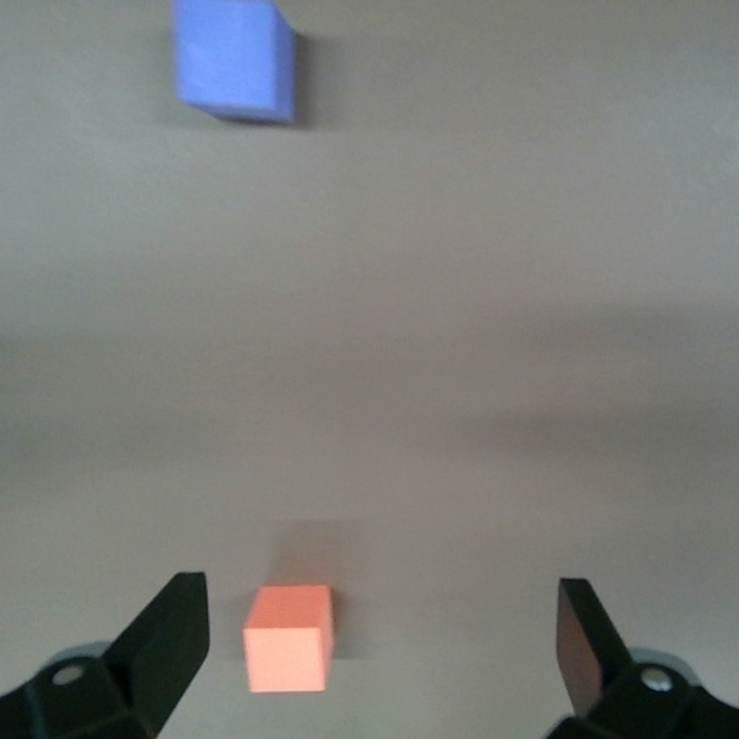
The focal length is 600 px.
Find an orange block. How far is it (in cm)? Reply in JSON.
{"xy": [288, 631], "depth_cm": 48.1}
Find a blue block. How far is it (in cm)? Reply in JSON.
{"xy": [233, 53], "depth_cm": 36.0}
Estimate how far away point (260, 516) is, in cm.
51.3
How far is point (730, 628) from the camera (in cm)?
55.8
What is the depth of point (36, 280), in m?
0.452
